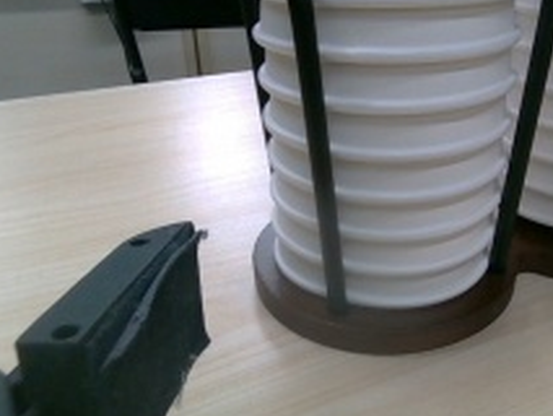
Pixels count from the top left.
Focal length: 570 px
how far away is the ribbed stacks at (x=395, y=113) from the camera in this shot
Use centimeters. 15.7 centimeters
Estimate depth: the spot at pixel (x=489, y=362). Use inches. 7.1 inches
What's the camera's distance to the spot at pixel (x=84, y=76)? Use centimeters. 151.4 centimeters
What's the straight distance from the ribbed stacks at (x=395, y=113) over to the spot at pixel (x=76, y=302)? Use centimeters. 10.8 centimeters
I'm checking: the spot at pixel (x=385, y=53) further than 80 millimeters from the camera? yes
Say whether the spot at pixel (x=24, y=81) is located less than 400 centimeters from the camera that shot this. yes
